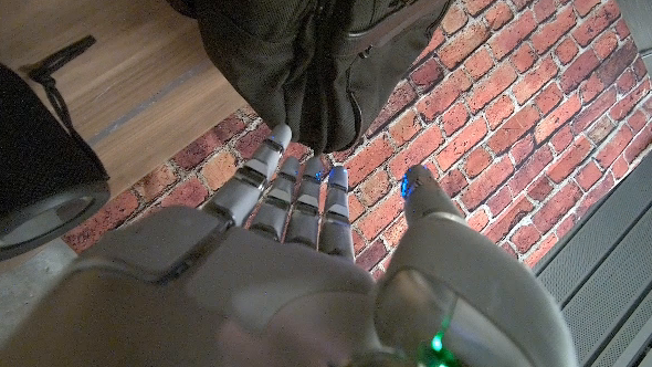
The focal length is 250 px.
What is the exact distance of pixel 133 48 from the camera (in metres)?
0.239

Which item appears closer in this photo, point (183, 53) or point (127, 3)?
point (127, 3)

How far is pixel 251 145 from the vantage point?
605mm

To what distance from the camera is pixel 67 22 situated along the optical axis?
179 mm

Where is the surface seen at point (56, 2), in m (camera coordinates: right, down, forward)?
(-0.179, -0.111, 0.164)

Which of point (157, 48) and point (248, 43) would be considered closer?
point (248, 43)

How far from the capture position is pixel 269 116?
0.754ft

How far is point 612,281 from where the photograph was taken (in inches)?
47.84

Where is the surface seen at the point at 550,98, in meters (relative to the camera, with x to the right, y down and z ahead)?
(0.679, -0.236, 0.747)

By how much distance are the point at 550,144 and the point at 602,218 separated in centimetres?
113.9

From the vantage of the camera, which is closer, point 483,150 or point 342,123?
point 342,123

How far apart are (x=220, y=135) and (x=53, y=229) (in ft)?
1.403

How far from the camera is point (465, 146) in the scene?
0.709 m

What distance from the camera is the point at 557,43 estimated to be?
74.5cm

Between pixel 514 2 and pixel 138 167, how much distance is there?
1058 mm

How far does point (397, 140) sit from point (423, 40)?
0.292m

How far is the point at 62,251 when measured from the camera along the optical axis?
60.2cm
